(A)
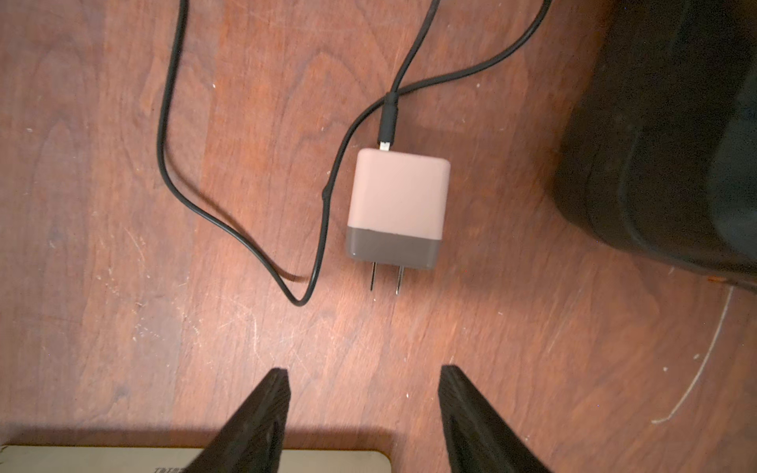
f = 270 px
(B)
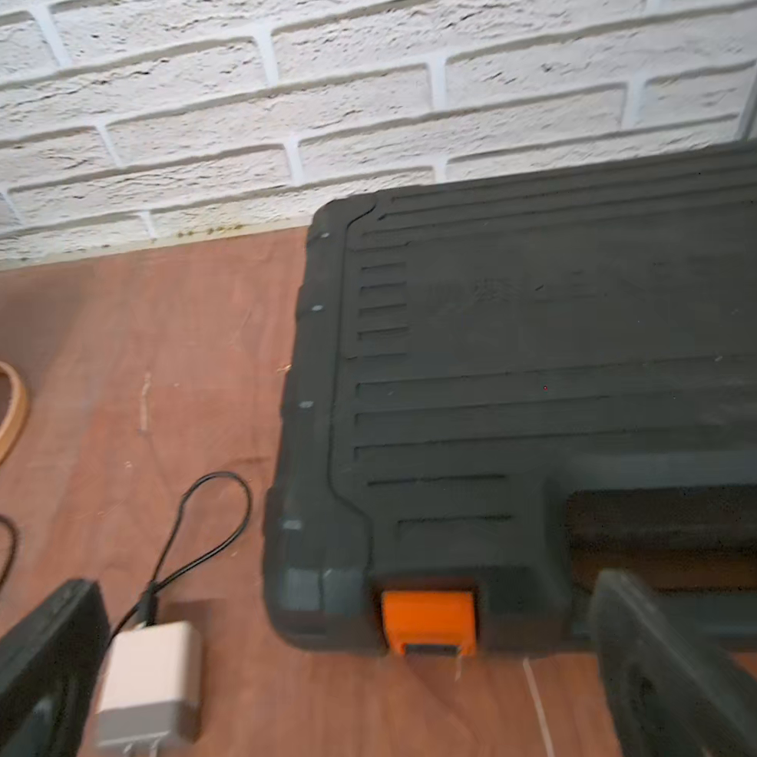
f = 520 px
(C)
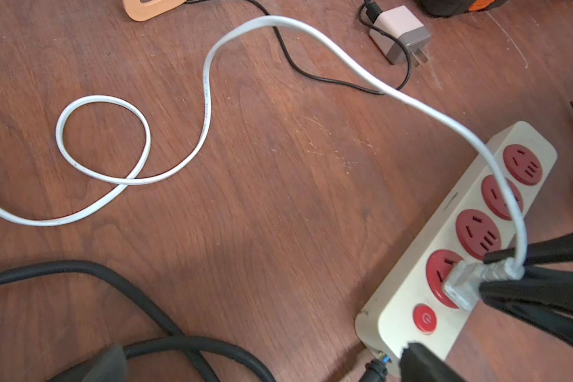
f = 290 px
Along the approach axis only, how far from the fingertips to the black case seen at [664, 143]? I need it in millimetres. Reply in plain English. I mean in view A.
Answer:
Something like 19 mm.
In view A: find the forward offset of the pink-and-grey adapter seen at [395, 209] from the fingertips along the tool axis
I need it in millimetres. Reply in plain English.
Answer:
About 44 mm.
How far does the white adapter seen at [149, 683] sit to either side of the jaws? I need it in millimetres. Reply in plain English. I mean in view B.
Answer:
Best guess: 97 mm to the left.
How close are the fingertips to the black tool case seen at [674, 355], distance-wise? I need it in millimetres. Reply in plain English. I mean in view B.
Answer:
That's about 220 mm.
